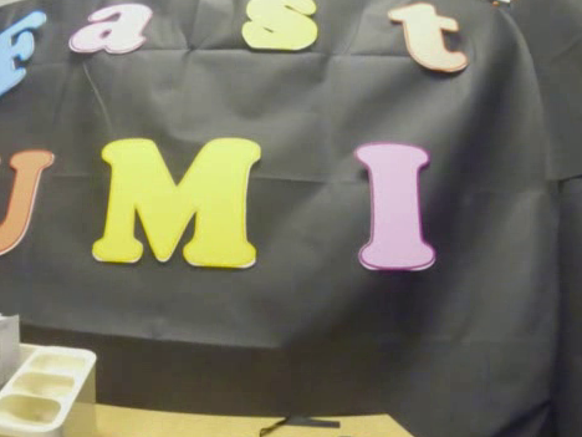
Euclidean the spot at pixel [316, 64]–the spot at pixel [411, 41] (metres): 0.279
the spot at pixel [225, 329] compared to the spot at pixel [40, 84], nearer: spot at pixel [225, 329]
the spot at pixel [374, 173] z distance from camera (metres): 0.853
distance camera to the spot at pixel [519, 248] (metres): 0.812
